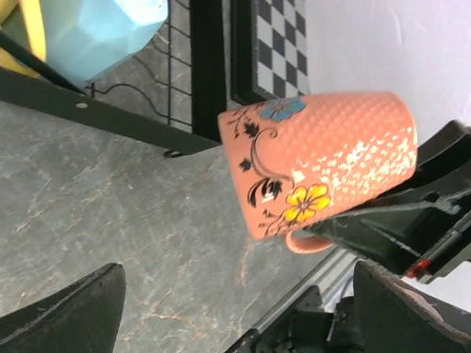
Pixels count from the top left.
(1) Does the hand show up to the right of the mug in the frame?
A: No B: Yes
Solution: A
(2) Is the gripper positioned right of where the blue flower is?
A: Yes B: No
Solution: B
